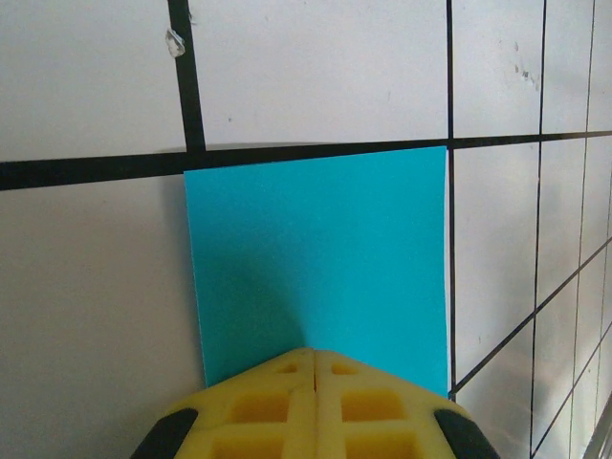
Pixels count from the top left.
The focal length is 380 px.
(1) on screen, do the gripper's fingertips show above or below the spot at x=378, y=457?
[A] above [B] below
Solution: [A] above
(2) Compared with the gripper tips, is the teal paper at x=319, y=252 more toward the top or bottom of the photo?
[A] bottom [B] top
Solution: [B] top
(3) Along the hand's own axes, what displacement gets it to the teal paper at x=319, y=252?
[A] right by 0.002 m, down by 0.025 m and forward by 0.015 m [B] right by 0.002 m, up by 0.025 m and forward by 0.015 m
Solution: [B] right by 0.002 m, up by 0.025 m and forward by 0.015 m
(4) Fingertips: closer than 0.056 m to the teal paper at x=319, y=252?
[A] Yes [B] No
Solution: [A] Yes
